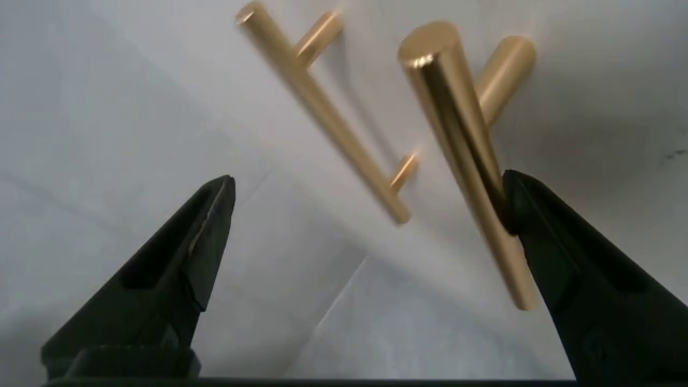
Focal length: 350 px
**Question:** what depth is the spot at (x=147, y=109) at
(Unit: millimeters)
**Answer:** 454 mm.

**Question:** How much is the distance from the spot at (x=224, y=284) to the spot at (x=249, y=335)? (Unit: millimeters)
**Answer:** 156 mm.

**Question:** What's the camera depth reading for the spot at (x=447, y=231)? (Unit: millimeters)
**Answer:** 294 mm.

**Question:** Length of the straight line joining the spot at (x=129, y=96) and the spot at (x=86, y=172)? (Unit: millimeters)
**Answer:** 110 mm.

